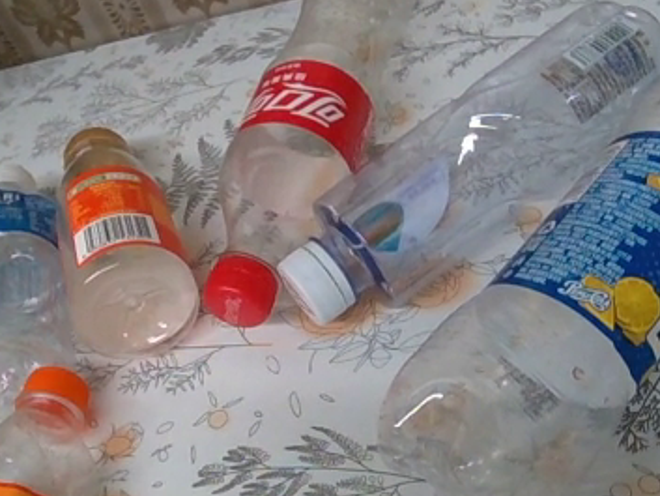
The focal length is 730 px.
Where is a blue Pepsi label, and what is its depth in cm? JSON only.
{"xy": [634, 255], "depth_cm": 22.1}
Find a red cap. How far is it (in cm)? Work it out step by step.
Location: (243, 285)
Opposite edges: (209, 279), (276, 302)
Size in the image = √((276 - 209)² + (302 - 279)²) = 71 px
True size ≈ 3.0 cm
Depth = focal length × true size / size in the image = 730 × 3.0 / 71 = 30.8 cm
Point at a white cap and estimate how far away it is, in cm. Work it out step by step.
Location: (318, 283)
Opposite edges: (293, 250), (340, 313)
Size in the image = √((340 - 293)² + (313 - 250)²) = 79 px
True size ≈ 3.2 cm
Depth = focal length × true size / size in the image = 730 × 3.2 / 79 = 29.6 cm
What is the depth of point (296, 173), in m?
0.33
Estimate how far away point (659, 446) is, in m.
0.24
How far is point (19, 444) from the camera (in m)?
0.29
